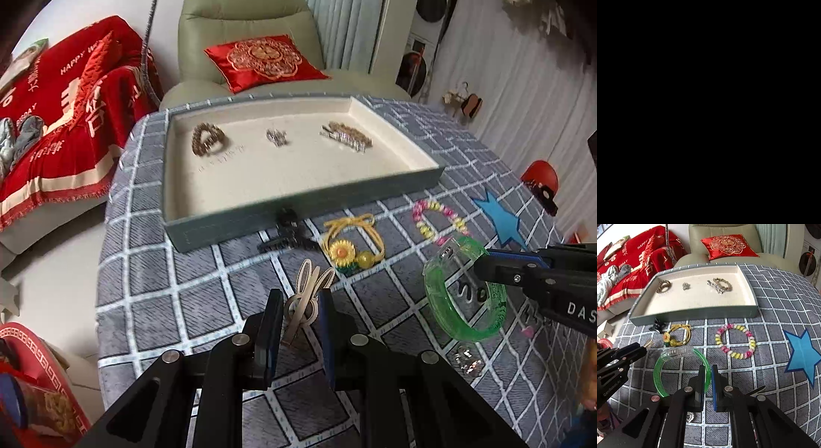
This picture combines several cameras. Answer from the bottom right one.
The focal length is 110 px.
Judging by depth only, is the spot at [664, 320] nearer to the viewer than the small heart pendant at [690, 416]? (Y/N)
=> N
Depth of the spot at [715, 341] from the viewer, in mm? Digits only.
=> 187
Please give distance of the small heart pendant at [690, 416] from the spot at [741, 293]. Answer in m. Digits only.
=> 0.283
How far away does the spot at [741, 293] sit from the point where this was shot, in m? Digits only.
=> 0.247
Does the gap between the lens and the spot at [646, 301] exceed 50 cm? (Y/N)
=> N
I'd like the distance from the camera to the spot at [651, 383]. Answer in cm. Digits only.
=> 15.7
